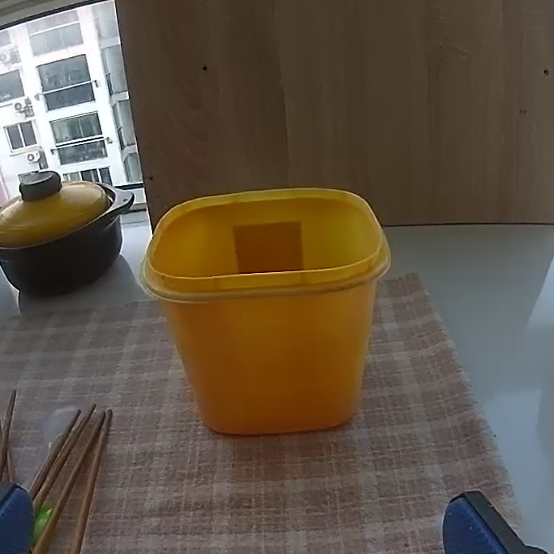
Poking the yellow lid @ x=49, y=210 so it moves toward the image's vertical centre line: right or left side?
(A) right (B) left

B

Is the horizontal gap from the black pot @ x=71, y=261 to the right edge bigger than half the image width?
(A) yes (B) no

A

